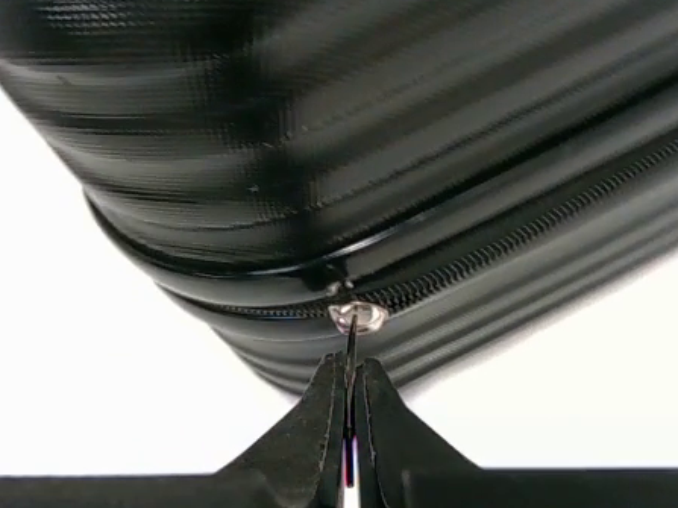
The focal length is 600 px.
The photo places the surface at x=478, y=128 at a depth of 14.5 centimeters.
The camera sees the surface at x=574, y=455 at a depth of 22.2 centimeters.
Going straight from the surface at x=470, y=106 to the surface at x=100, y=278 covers 25.2 centimeters.
